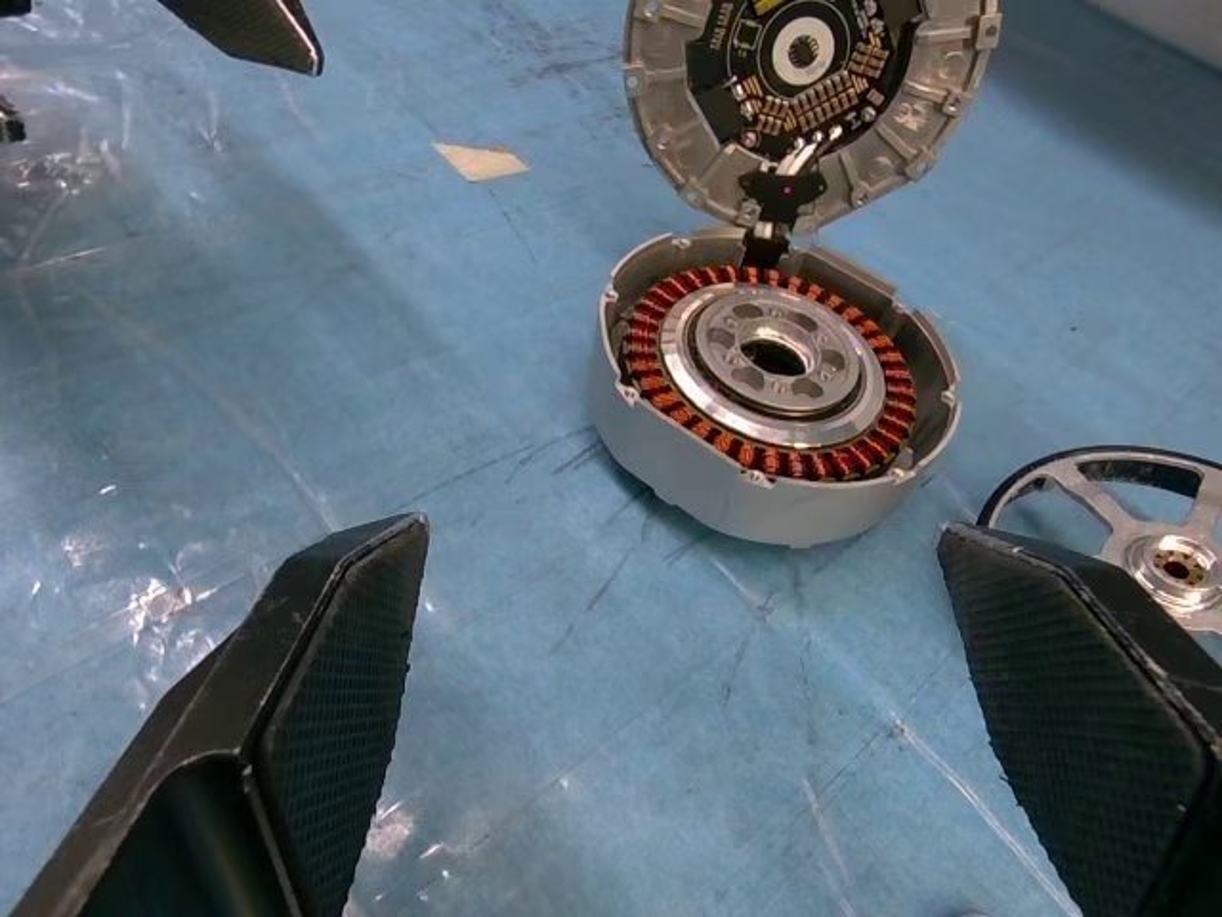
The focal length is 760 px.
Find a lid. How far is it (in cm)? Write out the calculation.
Pixel: (842, 96)
Edges: (634, 115), (961, 115)
Size in pixels = 961 - 634 = 327 px
Physical size ~ 8.6 cm
Distance from the camera = focal length * physical size / size in pixels = 760 * 8.6 / 327 = 20.0 cm
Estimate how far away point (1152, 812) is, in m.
0.06
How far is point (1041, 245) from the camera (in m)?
0.30
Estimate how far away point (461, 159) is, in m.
0.28
